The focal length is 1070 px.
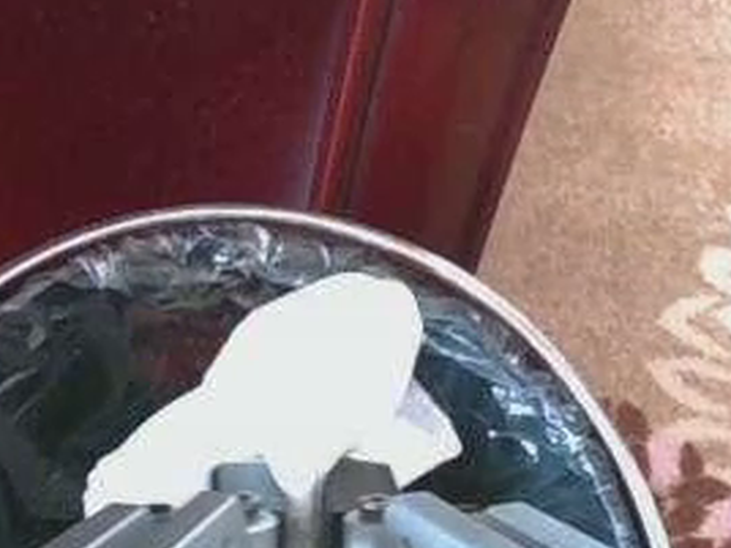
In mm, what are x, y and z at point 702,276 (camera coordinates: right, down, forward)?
(198, 1, 658)

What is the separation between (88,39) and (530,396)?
361 millimetres

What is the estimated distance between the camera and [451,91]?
37.0 cm

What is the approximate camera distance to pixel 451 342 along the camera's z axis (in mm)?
326

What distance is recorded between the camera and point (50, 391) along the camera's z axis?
33.7 centimetres

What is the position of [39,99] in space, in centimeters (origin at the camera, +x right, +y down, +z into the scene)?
(-17.2, -9.2, 54.8)

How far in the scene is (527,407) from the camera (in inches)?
12.76

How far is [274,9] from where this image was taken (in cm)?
60.8

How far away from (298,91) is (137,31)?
0.10 metres

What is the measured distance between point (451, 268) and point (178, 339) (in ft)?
0.30

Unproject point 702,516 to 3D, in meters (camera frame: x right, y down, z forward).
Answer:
(0.173, 0.126, 0.579)

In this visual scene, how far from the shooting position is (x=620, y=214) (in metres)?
0.67

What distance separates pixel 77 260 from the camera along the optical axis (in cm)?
30.2

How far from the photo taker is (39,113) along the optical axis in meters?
0.55

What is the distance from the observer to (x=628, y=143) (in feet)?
2.30

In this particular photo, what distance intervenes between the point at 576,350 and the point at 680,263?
9.4cm

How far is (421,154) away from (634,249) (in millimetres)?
303
